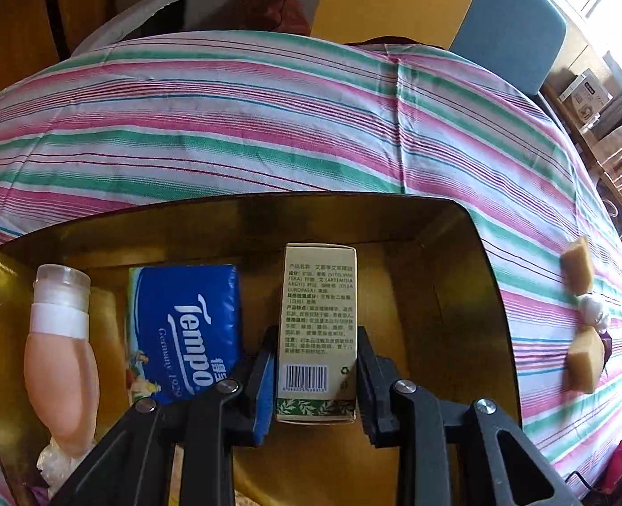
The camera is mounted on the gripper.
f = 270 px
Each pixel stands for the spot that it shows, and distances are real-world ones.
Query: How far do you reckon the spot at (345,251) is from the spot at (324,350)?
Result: 4.4 centimetres
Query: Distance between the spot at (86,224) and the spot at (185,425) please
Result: 9.9 centimetres
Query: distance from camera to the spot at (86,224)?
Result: 9.5 centimetres
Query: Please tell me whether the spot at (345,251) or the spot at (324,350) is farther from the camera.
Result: the spot at (345,251)
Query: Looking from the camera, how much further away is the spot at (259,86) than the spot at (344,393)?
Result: 11.4 centimetres
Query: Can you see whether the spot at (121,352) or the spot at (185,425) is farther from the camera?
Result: the spot at (121,352)
